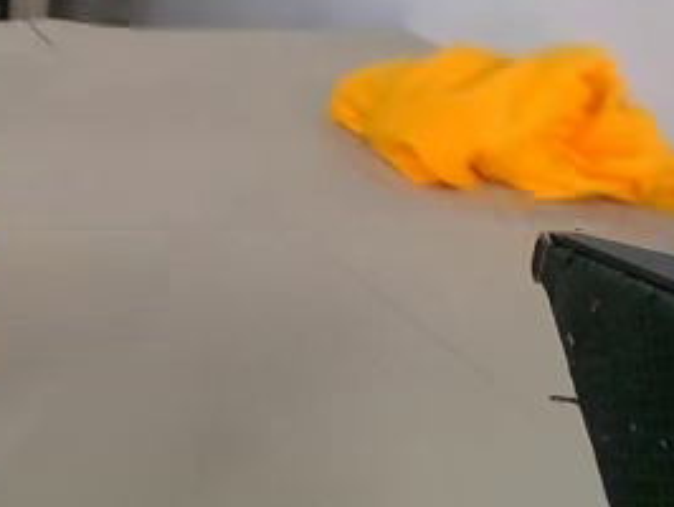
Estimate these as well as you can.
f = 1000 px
### So how far away from us is the spot at pixel (581, 389) in this picture (cm)? A rough figure will do. Use a full sentence.
The spot at pixel (581, 389) lies at roughly 10 centimetres from the camera.

### Using depth, how far is the spot at pixel (348, 112) from the spot at pixel (616, 219) (cm)? A rough figure will do. Use a full sentence.
distance from the spot at pixel (348, 112) to the spot at pixel (616, 219) is roughly 17 centimetres

### From the spot at pixel (581, 389), how far is the spot at pixel (366, 97) (cm)? A rough figure will do. Use a full sentence.
Measured point to point, the spot at pixel (581, 389) and the spot at pixel (366, 97) are 56 centimetres apart.

### Ranking the spot at pixel (573, 158) and the spot at pixel (371, 313) by distance from the camera, which comes out farther? Use a full sentence.
Between the spot at pixel (573, 158) and the spot at pixel (371, 313), the object deeper in the scene is the spot at pixel (573, 158).

### Checking: how far is the spot at pixel (639, 120) from my camera right now (cm)? A rough figure will do. Use a full sentence.
The estimated depth of the spot at pixel (639, 120) from the camera is 65 centimetres.

### Say the depth of the spot at pixel (348, 112). (Unit: cm) A rough figure will do. Use a full sentence.
The range from the camera to the spot at pixel (348, 112) is 66 centimetres.

### Kindly provide the distance between the spot at pixel (371, 313) and the spot at pixel (573, 158). (Unit: cm) A rough figure will do. Use a full sentence.
The distance of the spot at pixel (371, 313) from the spot at pixel (573, 158) is about 25 centimetres.

